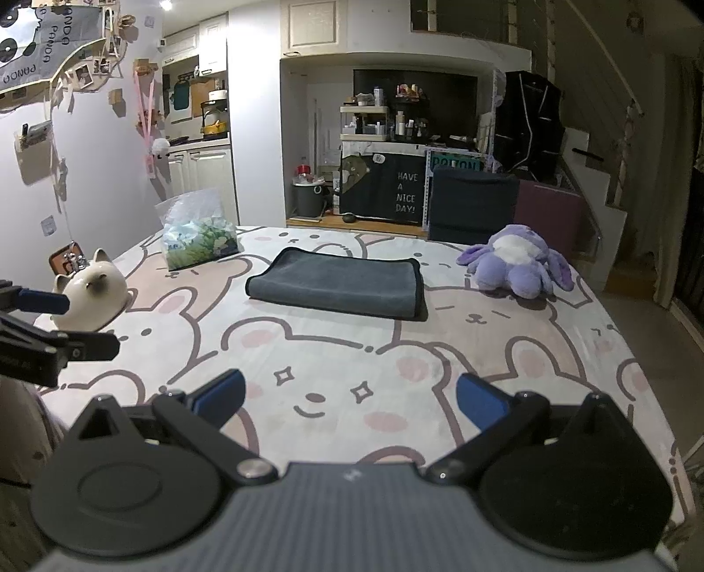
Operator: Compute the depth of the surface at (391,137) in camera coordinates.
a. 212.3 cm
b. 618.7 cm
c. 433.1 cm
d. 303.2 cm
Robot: a
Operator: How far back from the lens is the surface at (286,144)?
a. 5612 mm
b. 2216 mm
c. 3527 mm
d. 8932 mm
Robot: b
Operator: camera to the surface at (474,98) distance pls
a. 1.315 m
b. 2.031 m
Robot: b
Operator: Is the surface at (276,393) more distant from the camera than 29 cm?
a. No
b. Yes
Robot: b
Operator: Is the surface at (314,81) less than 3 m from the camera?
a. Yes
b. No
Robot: a
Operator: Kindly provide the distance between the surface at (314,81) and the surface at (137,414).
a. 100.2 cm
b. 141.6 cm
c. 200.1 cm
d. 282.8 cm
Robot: d
